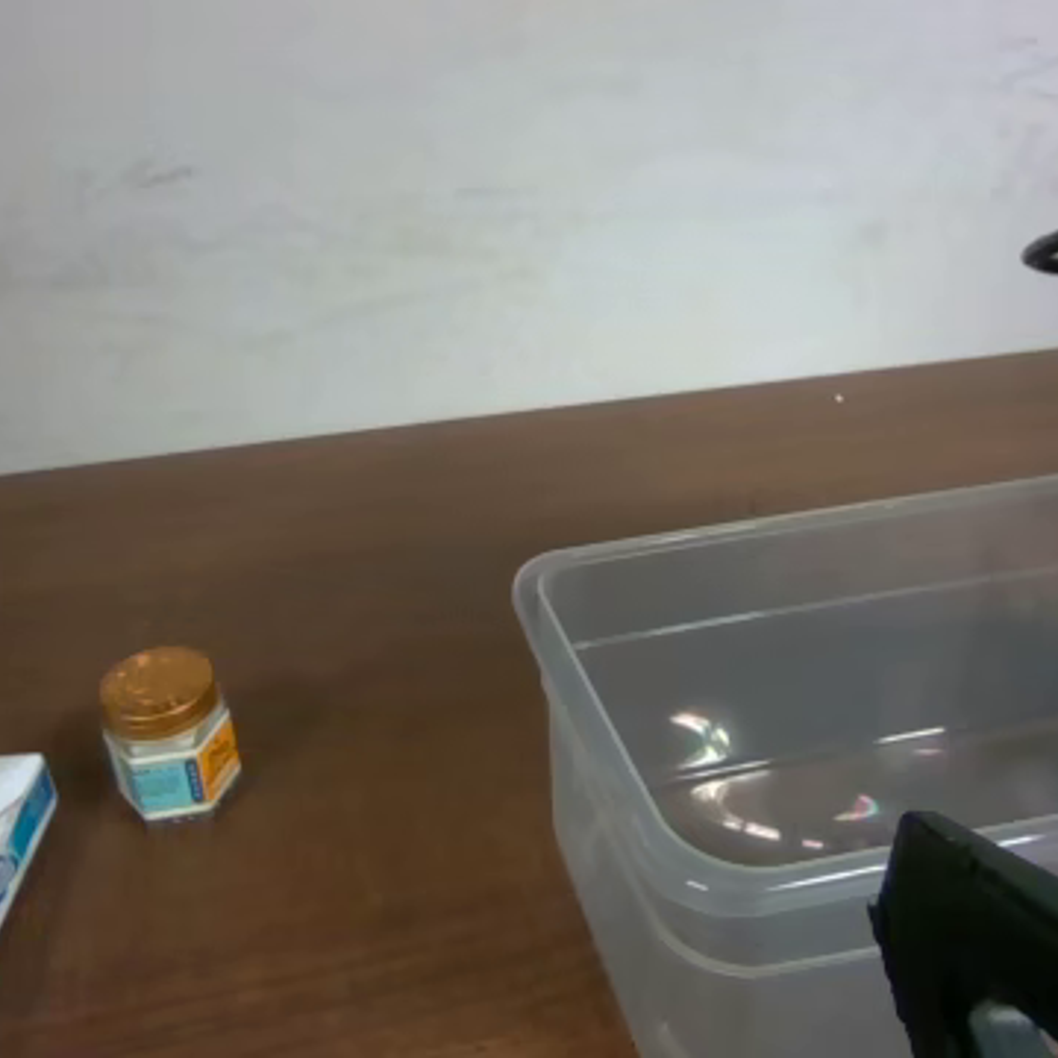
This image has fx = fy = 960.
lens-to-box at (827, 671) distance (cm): 32.3
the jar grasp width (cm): 4.0
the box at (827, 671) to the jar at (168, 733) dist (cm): 22.3
